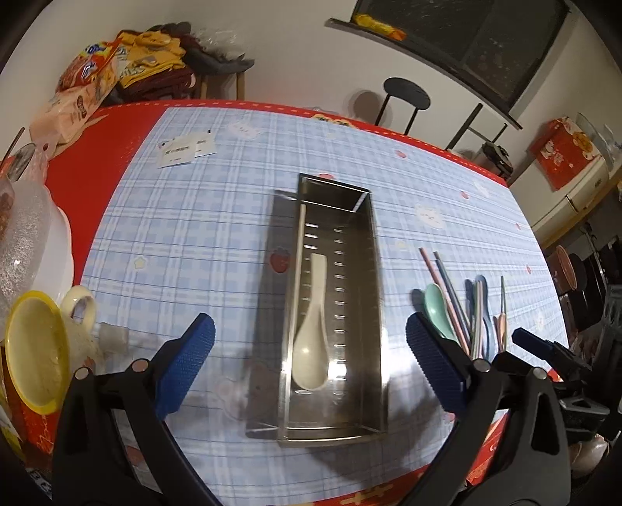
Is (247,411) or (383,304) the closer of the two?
(247,411)

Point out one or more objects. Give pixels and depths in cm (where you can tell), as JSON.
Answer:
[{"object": "cream cup", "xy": [79, 308]}, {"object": "black stool", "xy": [407, 92], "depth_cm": 87.7}, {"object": "long steel utensil tray", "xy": [370, 312], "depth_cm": 23.5}, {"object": "blue spoon", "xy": [482, 287], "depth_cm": 30.9}, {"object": "yellow-rimmed mug", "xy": [35, 343]}, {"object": "cream spoon", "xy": [311, 331], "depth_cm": 21.4}]

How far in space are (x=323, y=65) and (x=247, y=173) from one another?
0.990 metres

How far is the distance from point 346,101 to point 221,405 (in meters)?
1.341

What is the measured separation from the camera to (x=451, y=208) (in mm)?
417

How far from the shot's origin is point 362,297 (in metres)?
0.256

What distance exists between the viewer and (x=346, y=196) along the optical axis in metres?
0.304

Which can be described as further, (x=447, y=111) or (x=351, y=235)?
(x=447, y=111)

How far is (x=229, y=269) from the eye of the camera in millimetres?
241

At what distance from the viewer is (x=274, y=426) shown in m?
0.174

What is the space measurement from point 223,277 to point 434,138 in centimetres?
160.7

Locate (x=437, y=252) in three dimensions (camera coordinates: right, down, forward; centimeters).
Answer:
(19.7, 0.5, 33.7)

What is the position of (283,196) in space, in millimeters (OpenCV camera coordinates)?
(-36, -70, 311)

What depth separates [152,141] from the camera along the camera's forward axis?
303 mm

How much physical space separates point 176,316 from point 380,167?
0.395 metres

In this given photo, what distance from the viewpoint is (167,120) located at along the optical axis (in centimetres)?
33.8

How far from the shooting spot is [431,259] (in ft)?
1.075

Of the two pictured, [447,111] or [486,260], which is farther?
[447,111]
